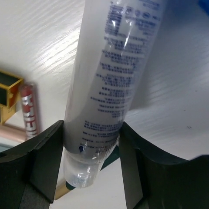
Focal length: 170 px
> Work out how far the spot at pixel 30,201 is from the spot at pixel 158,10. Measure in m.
about 0.113 meters
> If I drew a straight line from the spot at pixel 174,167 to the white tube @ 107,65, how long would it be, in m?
about 0.066 meters
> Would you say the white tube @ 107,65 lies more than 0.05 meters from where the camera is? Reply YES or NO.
YES
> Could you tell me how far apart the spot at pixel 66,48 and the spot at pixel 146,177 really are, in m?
about 0.113 meters
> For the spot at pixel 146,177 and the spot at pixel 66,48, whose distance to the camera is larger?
the spot at pixel 66,48
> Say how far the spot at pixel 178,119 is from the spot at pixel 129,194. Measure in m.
about 0.088 meters
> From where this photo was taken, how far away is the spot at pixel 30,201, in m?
about 0.076 meters
